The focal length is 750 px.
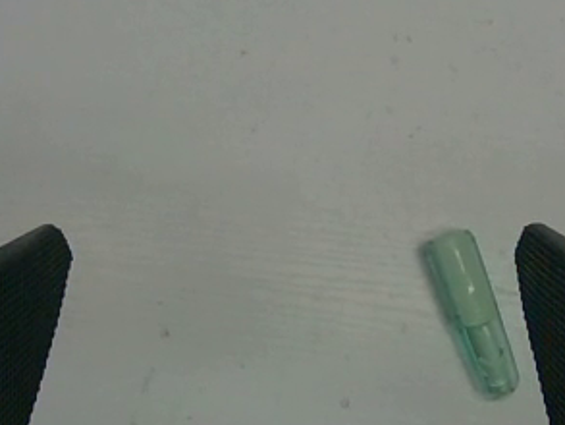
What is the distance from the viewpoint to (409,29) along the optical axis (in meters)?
0.423

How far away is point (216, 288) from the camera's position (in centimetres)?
37.9

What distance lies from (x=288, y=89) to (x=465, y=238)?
0.405 ft

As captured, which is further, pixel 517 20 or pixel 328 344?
pixel 517 20

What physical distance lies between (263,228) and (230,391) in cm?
8.1

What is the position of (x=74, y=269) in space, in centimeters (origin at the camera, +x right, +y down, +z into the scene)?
(-10.1, 2.7, 37.4)

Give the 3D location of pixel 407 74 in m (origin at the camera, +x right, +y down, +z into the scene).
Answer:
(0.071, -0.078, 0.417)

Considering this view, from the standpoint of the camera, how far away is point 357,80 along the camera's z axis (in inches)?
16.24

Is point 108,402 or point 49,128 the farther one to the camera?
point 49,128

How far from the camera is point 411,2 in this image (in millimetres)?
428

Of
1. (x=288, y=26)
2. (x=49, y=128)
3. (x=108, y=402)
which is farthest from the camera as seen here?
(x=288, y=26)

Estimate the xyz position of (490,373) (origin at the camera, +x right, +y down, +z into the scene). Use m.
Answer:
(0.103, 0.079, 0.371)

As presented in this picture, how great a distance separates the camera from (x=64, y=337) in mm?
366

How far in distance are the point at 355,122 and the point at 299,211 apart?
0.059m

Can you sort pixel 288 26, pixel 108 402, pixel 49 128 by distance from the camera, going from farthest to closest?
pixel 288 26 > pixel 49 128 > pixel 108 402

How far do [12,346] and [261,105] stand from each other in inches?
11.37

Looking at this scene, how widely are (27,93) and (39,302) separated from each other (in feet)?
0.911

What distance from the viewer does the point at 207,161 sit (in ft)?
1.290

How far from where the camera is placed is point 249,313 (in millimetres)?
377

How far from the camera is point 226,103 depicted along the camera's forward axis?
1.318 feet

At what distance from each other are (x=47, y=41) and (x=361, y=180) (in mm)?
182

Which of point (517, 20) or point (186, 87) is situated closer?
point (186, 87)

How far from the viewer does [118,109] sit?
0.395 meters
